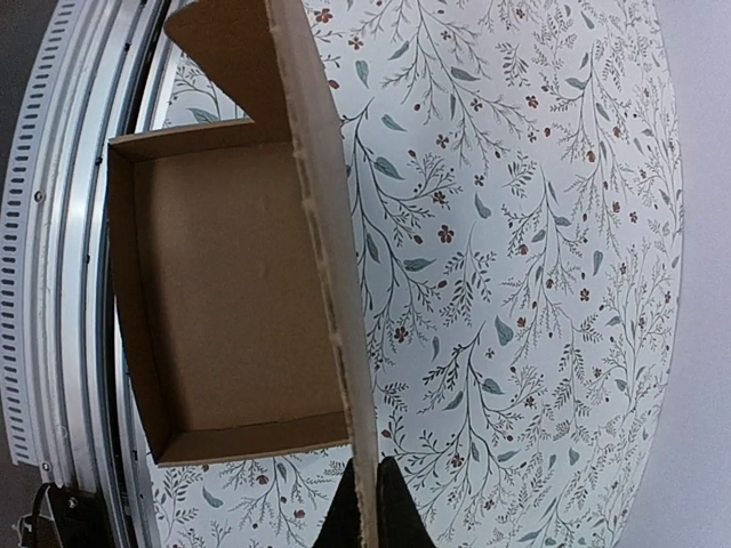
Determine whether the box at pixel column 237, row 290 is positioned to the right of the gripper in the frame. Reply YES or NO. Answer: NO
depth of the box
In centimetres, please. Answer: 32.4 cm
